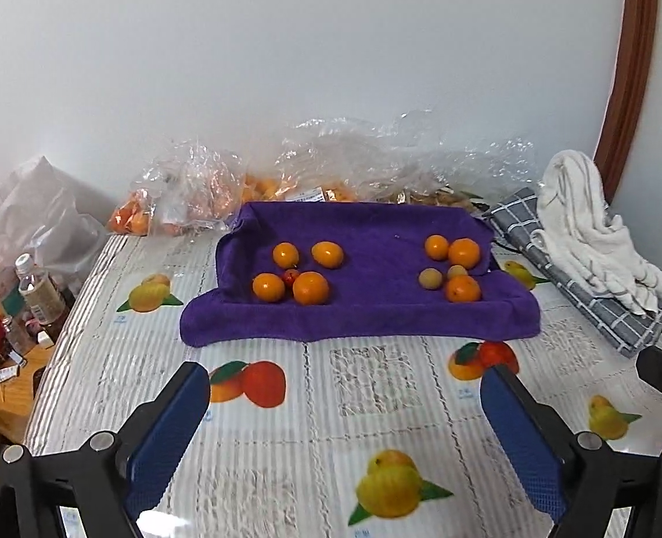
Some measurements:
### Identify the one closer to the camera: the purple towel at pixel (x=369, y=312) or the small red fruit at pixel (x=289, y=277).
The purple towel.

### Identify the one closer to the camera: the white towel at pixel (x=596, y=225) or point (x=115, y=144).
The white towel at pixel (x=596, y=225).

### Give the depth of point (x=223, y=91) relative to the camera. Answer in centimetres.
50.9 centimetres.

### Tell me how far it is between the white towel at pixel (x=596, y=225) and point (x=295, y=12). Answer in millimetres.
538 millimetres.

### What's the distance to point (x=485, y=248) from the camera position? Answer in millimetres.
442 millimetres.

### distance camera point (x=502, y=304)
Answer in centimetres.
35.6 centimetres.

